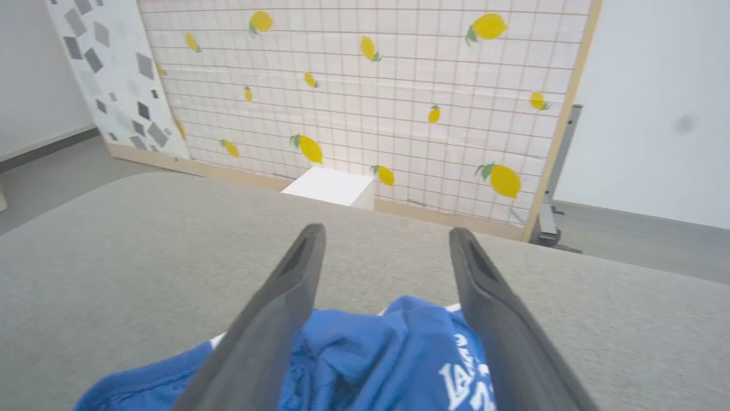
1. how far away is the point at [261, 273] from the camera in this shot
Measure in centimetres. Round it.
roughly 33 cm
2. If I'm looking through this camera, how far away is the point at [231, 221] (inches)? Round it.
roughly 17 in
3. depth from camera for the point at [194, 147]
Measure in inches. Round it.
roughly 49 in
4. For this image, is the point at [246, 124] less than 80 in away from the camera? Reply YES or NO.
YES
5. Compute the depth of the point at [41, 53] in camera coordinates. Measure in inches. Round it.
roughly 59 in
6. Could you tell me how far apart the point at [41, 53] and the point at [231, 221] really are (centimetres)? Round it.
roughly 192 cm
